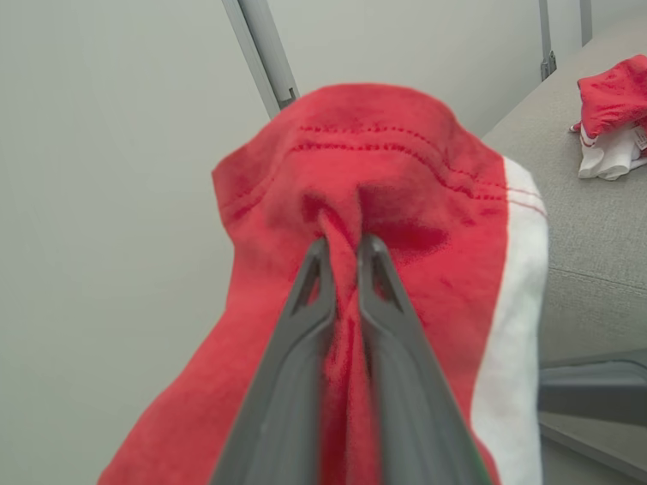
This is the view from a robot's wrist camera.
**Tell me how far it is between point (485, 67) and point (597, 129). I need it in mm.**
~840 mm

**Which object, point (20, 274) or point (485, 67), has more distance to the camera?**
Point (485, 67)

**What distance is point (641, 105) from the camera at? I need it in mm.**
~372 mm

**Need the farther of point (90, 453) and point (484, 84) from the camera.**
Point (484, 84)

**i need the depth for point (417, 204)
I need it in mm.**
~98 mm

